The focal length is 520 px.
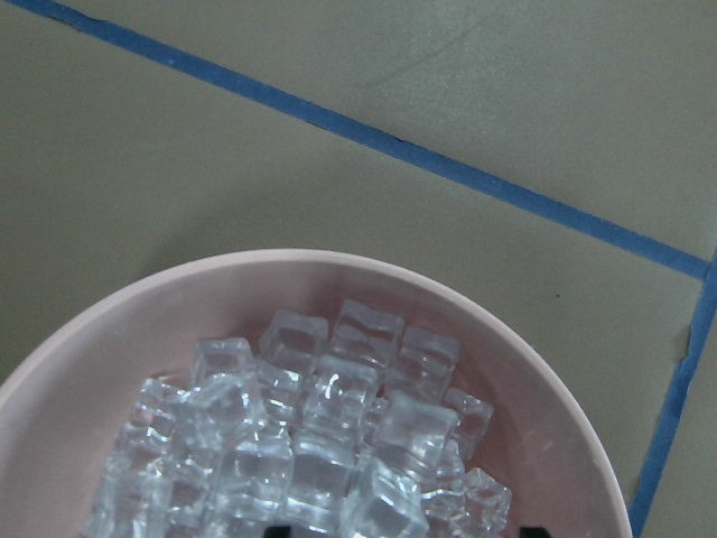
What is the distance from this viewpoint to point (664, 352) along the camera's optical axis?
255 mm

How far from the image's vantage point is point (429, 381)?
18.9cm

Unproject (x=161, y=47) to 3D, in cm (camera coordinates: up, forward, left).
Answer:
(10.8, 25.5, 9.8)

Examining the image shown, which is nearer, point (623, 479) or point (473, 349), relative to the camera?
point (473, 349)

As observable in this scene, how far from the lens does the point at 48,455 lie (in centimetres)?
17.5

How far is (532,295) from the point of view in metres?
0.254

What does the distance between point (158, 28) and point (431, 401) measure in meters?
0.220

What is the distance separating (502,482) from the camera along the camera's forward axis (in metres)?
0.204

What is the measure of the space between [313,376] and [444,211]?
0.111 m

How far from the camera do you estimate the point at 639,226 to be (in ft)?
0.850

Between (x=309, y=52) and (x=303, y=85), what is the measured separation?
18 mm

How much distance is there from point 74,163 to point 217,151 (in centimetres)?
6.9

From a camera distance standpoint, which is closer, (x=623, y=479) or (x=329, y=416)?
(x=329, y=416)

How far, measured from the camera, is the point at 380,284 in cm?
16.3

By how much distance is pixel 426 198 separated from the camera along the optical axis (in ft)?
0.838

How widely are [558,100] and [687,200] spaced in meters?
0.082

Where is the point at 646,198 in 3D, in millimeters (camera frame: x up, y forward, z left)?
(34, 260, -144)

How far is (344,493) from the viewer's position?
18.2cm

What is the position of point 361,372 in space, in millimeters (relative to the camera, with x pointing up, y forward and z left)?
(-38, 187, -1)
